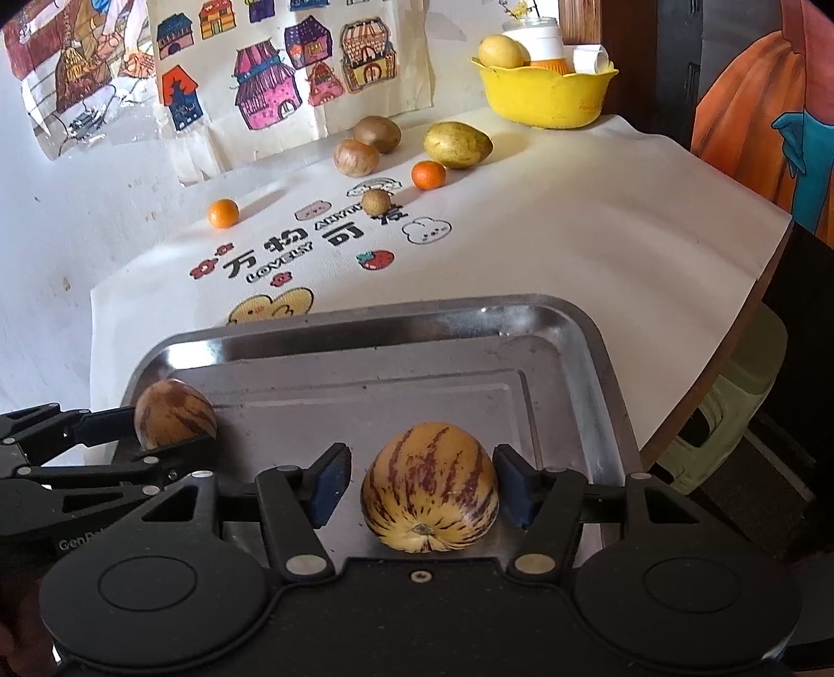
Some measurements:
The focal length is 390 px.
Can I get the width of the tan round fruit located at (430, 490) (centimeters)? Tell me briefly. That'd be about 4.4 centimeters.
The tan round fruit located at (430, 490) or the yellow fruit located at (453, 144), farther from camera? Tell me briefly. the yellow fruit
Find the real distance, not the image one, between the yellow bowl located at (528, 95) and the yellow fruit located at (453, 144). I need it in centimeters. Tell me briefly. About 16.3 centimeters apart.
